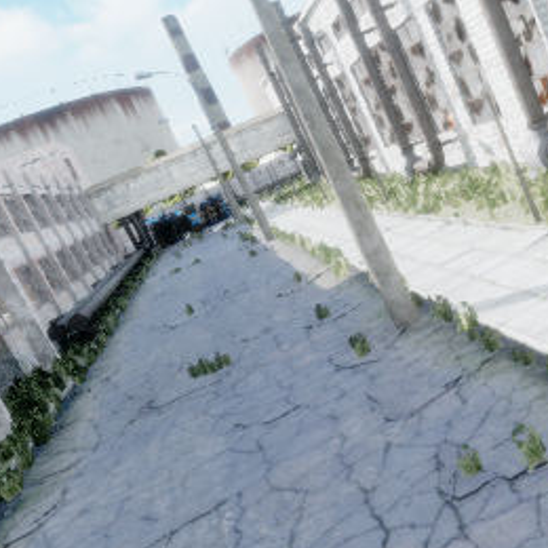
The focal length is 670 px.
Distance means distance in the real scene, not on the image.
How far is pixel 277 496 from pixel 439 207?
582 inches

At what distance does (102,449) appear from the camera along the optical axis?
14.7 meters

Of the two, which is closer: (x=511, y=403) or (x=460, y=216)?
(x=511, y=403)

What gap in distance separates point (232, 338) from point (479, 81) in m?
53.0

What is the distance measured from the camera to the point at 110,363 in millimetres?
23668

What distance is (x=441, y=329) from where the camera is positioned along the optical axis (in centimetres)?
1142

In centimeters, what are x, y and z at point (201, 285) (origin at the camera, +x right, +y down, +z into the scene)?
(-289, 43, 3199)

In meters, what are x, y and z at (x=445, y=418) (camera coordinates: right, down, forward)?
(2.22, 1.82, 8.40)

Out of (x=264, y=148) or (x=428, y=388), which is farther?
(x=264, y=148)

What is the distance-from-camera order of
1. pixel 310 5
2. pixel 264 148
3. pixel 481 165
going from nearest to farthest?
pixel 481 165, pixel 310 5, pixel 264 148

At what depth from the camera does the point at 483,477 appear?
22.2 feet

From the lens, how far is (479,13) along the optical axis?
21.4 meters

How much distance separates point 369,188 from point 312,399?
80.3ft

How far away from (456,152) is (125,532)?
2326 centimetres

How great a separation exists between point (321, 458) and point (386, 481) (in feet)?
5.16

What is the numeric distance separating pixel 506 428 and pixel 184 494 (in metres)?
5.12

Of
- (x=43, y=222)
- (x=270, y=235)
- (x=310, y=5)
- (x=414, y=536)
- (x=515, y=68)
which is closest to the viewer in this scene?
(x=414, y=536)

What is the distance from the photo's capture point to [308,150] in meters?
58.8

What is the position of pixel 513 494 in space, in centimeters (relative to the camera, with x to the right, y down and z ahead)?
(232, 212, 628)

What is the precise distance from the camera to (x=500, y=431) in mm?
7356

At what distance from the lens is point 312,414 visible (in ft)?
35.5

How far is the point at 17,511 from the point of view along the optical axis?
13.7m

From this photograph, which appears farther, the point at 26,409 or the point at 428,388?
the point at 26,409
